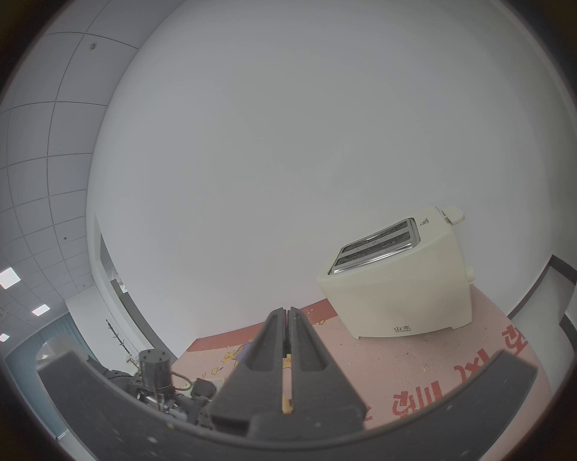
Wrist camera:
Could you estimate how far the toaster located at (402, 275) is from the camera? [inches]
6.3 inches, roughly.
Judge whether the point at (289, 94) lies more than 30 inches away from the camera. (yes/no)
No.
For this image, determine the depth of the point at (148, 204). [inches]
I'd say 23.8 inches.
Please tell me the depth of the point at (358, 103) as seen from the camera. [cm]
I'd say 29.7 centimetres.
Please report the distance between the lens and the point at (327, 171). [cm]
Roughly 36.7 centimetres from the viewpoint.
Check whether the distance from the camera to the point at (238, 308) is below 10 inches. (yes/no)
No.
